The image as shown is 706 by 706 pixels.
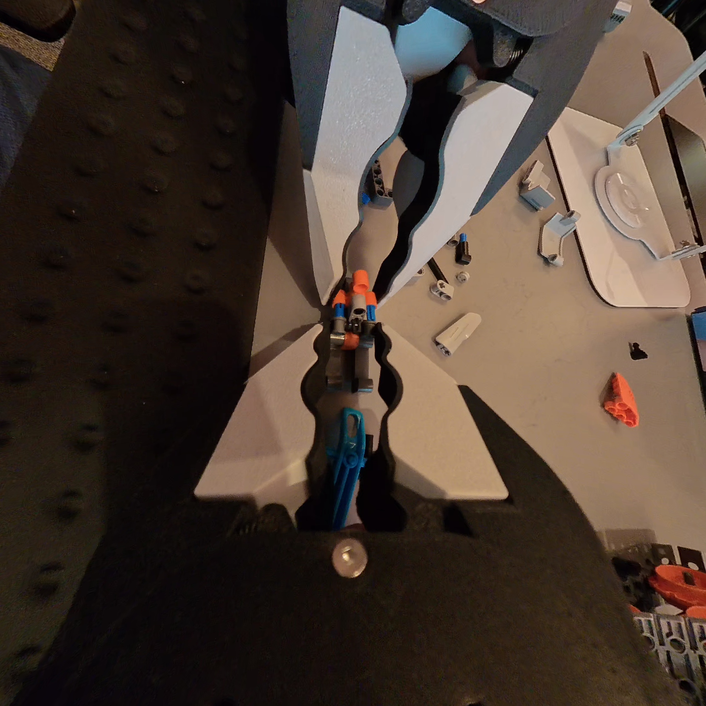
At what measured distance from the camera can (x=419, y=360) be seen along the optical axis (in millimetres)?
105

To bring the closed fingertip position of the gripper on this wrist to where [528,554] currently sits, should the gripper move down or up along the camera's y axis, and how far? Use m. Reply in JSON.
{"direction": "down", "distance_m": 0.051}

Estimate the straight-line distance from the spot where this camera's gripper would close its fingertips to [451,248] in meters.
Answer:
0.115

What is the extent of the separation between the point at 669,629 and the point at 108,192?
1.050 feet

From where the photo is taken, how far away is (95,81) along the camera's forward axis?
13.3 centimetres

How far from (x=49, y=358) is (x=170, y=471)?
0.268 feet

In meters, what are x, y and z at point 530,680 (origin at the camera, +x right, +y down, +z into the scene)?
(0.023, 0.042, 0.038)

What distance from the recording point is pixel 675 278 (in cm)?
31.9

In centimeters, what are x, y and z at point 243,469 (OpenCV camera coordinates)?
(-2.5, 2.7, 6.8)

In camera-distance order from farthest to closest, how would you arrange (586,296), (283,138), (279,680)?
(586,296) > (283,138) > (279,680)

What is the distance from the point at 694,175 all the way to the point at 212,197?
2.069 ft

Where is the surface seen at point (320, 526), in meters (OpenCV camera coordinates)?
(-0.015, 0.082, 0.140)

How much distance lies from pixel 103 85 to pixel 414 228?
0.508 feet

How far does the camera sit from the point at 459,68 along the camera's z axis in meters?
0.108

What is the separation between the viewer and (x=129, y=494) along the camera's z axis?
10.5cm

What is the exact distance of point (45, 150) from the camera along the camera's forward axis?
12.0 centimetres

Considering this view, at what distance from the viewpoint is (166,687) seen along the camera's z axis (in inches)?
1.46

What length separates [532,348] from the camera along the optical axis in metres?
0.224

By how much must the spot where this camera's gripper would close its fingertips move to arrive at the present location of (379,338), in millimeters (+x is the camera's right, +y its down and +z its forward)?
(10, 9, -29)

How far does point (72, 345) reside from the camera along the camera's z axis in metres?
0.109

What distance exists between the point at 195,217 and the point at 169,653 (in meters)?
0.148

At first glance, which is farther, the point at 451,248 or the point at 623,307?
the point at 623,307

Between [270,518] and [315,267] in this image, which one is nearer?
[270,518]

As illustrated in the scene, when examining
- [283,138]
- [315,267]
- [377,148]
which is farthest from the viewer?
[283,138]

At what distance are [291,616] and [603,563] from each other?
2.14 inches

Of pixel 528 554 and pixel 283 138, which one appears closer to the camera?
pixel 528 554

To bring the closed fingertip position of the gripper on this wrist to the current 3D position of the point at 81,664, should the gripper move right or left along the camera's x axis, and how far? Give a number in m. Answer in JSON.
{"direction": "left", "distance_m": 0.038}
